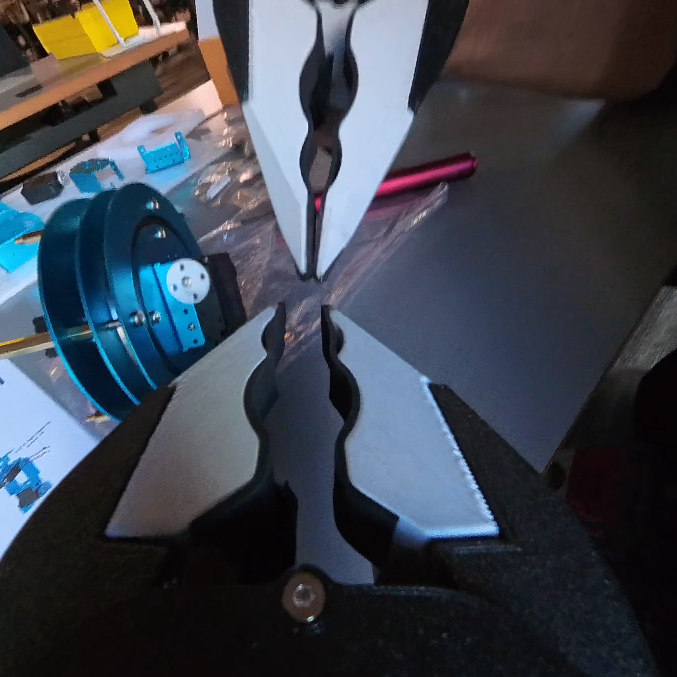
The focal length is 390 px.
range to the spot at pixel x=489, y=75 ... 11 in
estimated depth of the spot at pixel x=92, y=37 ... 46 in
3D distance between the spot at pixel x=116, y=138 and the spot at pixel x=302, y=119 ... 22 in
dist the spot at pixel x=462, y=381 to the spot at pixel x=92, y=37 ... 63 in
the spot at pixel x=79, y=409 z distance from camera ... 9 in
